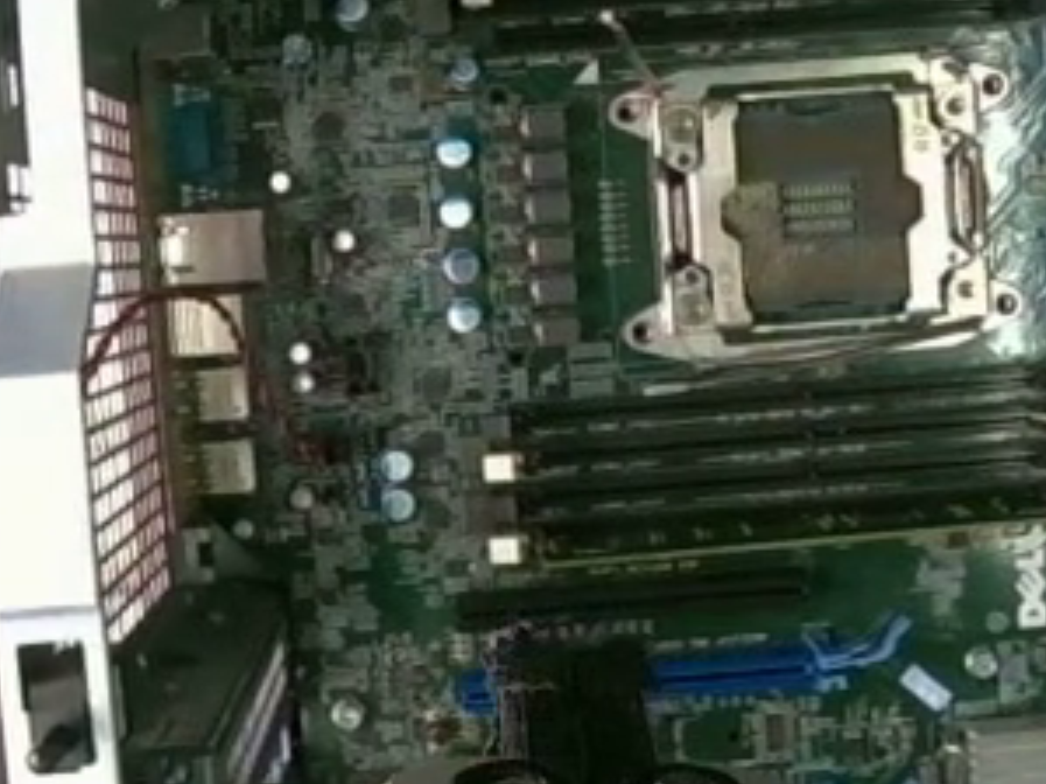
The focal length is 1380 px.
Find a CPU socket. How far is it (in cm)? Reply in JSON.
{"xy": [820, 183], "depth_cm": 34.7}
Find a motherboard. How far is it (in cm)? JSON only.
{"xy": [802, 271], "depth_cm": 34.8}
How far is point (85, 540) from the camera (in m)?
0.201
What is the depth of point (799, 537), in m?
0.345
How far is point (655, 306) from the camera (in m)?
0.348
